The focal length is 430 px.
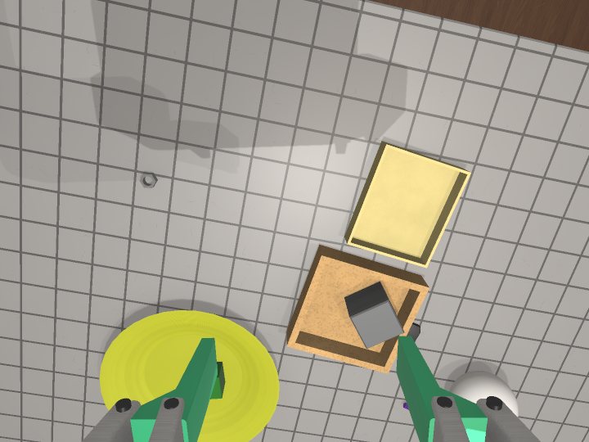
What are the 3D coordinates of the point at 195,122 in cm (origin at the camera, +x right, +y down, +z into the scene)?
(-8.7, -8.7, 38.0)

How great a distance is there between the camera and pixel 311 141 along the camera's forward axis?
0.387 m

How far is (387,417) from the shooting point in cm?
49.2

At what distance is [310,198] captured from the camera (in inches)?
15.93

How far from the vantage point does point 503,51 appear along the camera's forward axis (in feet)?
1.199

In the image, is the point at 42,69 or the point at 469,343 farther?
the point at 469,343

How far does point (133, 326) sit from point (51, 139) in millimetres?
190

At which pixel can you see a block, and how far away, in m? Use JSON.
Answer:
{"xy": [373, 315], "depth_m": 0.398}

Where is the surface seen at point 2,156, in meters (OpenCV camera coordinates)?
(-0.263, -0.058, 0.386)

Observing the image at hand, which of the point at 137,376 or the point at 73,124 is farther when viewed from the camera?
the point at 137,376

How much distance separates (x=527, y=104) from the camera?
1.248 ft

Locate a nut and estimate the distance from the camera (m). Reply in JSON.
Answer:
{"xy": [146, 183], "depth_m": 0.393}

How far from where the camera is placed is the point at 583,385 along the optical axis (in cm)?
48.2

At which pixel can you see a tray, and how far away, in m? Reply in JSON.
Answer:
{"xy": [405, 205], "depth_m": 0.405}

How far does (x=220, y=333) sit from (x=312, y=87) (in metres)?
0.257

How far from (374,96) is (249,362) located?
29.3cm

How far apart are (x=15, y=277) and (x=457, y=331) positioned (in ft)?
1.492

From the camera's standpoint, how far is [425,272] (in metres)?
0.433

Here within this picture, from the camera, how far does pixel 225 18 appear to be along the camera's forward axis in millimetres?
353

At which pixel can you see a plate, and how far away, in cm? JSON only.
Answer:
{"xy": [166, 356], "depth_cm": 45.4}

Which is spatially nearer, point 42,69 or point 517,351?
point 42,69
